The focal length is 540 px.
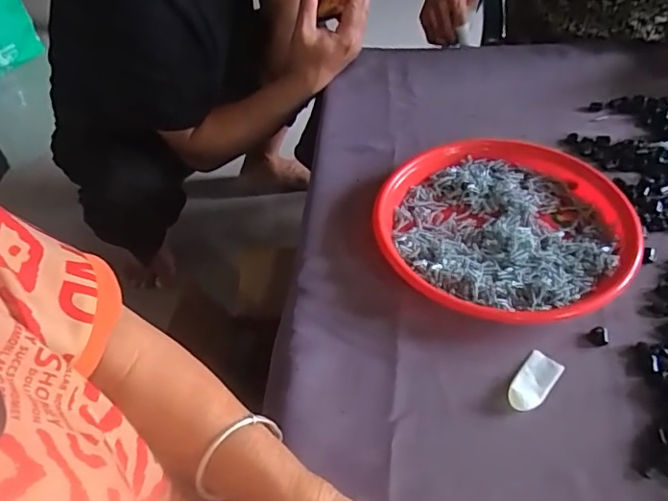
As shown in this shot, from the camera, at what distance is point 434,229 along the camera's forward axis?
53.3 centimetres

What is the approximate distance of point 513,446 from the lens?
1.277 feet

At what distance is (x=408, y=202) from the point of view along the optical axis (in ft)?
1.845

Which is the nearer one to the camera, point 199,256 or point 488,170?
point 488,170

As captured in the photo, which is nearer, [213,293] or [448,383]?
[448,383]

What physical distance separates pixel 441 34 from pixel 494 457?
2.049ft

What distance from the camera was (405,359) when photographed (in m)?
0.441

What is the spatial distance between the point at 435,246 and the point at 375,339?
0.366 feet

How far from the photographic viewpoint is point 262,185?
135.9cm

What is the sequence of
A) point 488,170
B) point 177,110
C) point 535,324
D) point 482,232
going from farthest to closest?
point 177,110
point 488,170
point 482,232
point 535,324

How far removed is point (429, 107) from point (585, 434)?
0.447 meters

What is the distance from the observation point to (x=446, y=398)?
0.416 meters

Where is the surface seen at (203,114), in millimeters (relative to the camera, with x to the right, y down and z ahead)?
(-184, -192, 763)

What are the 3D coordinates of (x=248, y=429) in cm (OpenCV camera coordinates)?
(-5.0, 10.5, 31.7)

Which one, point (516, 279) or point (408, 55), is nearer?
point (516, 279)

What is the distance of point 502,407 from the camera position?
0.410 metres

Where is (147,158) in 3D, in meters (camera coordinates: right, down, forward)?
(-0.283, -0.139, 0.820)

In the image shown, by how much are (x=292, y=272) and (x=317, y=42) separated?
0.344 meters

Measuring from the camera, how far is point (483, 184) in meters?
0.559

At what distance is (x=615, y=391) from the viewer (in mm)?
410

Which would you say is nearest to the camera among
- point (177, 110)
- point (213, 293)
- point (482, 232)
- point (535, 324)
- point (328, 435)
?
point (328, 435)

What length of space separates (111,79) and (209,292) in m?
0.421

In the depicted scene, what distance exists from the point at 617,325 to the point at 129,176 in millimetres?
727
